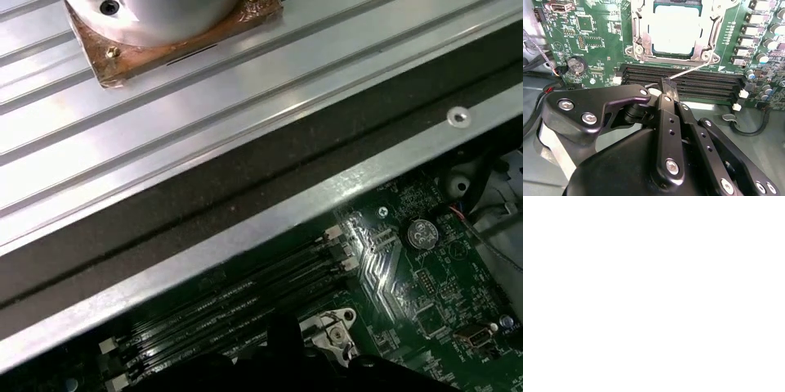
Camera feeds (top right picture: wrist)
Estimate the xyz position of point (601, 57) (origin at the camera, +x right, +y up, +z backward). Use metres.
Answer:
(-0.061, 0.046, -0.190)

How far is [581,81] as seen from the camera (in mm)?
218

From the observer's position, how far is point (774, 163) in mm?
158

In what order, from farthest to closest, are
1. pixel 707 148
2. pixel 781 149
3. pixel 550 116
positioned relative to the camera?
pixel 781 149
pixel 707 148
pixel 550 116

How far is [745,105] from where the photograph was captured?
20.8 cm

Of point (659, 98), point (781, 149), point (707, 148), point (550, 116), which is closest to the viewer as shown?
point (550, 116)

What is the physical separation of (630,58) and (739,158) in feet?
0.472

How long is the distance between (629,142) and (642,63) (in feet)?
0.418

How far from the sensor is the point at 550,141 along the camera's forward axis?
0.072 meters

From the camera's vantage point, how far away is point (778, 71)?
17.3 centimetres

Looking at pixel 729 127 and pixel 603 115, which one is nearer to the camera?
pixel 603 115

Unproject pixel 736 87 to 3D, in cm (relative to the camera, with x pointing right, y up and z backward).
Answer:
(9.6, 1.1, -18.7)

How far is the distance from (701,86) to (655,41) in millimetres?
79

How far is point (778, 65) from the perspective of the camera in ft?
0.554

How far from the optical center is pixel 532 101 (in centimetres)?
20.8

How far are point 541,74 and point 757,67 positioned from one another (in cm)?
28.4

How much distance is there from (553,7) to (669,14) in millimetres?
106

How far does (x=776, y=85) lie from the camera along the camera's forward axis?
184 millimetres

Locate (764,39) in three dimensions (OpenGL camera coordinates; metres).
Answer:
(0.106, 0.055, -0.154)

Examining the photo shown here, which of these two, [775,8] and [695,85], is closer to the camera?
[775,8]

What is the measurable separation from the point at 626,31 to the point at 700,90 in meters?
0.109

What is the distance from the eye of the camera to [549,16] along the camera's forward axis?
6.55 inches

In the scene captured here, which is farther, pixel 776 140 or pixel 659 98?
pixel 776 140
